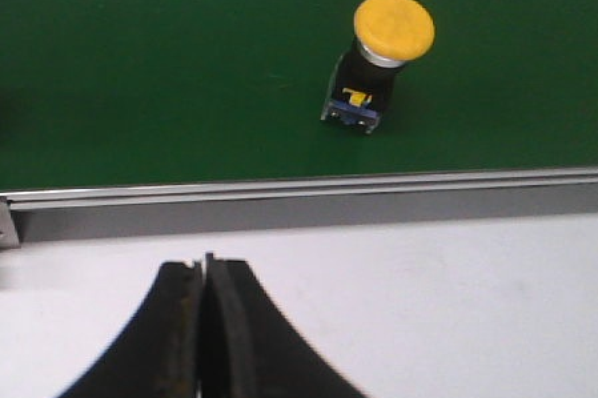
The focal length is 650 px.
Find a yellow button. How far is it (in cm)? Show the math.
Pixel: (393, 24)
Endpoints: (354, 27), (433, 27)
Apparent size = 433 − 354 = 79 px
Actual size ≈ 3.6 cm
Depth = focal length × actual size ÷ apparent size = 650 × 3.6 ÷ 79 = 29.6 cm
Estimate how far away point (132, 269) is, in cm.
38.9
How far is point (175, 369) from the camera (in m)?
0.080
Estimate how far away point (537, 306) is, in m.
0.400
